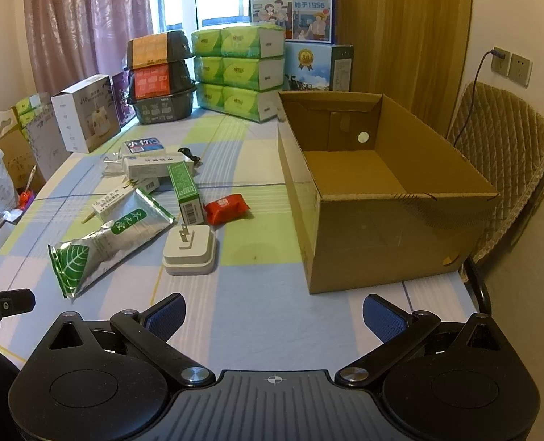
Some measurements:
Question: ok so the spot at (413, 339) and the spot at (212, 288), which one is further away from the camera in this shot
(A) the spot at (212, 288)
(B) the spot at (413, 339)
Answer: A

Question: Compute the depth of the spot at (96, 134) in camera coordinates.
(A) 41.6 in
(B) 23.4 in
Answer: B

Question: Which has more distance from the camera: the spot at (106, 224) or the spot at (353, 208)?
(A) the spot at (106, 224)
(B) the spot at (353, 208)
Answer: A

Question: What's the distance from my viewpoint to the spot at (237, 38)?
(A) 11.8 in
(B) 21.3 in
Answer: B

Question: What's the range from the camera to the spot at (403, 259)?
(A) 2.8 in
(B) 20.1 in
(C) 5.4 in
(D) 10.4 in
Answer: D

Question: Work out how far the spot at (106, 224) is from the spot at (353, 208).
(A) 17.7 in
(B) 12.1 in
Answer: B

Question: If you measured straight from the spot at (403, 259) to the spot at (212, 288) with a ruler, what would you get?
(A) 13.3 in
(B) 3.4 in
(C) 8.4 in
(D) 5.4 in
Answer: C

